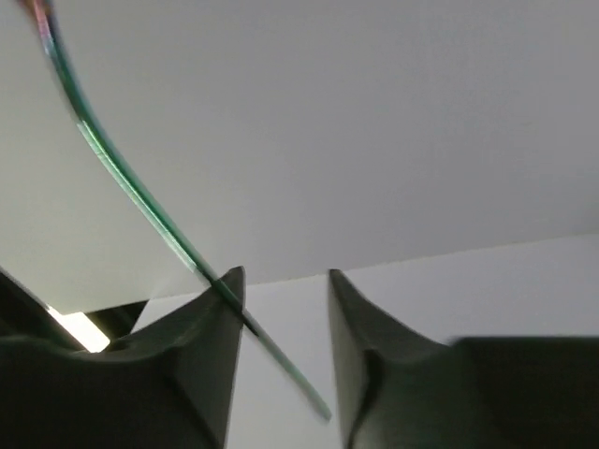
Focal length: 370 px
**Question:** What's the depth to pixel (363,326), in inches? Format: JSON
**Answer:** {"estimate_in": 3.4}

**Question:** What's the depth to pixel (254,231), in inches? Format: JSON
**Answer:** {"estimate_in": 25.3}

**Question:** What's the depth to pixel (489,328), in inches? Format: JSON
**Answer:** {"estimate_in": 20.4}

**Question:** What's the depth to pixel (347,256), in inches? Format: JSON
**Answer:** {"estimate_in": 26.9}

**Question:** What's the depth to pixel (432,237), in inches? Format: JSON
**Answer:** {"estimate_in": 25.5}

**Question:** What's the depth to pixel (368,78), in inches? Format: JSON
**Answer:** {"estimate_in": 19.4}

